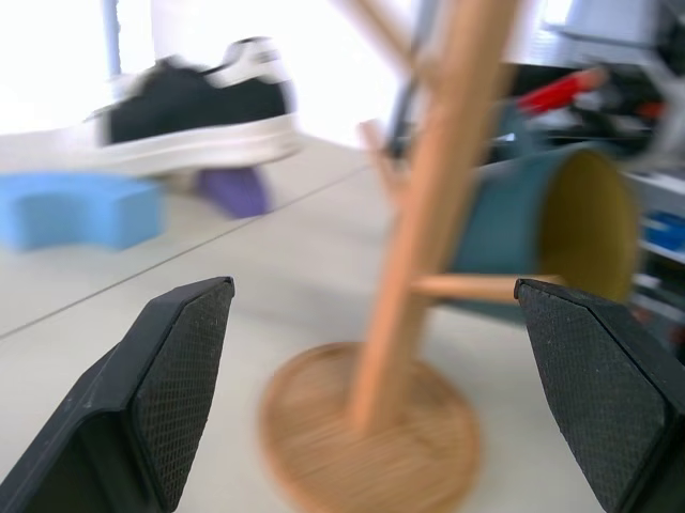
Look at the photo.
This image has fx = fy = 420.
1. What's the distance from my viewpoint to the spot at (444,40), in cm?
14.5 cm
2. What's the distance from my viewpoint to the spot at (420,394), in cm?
26.7 cm
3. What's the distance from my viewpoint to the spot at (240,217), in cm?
46.0 cm
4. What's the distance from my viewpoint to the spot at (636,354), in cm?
6.5 cm
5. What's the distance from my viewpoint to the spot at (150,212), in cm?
37.2 cm
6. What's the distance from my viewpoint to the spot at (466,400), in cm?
28.5 cm
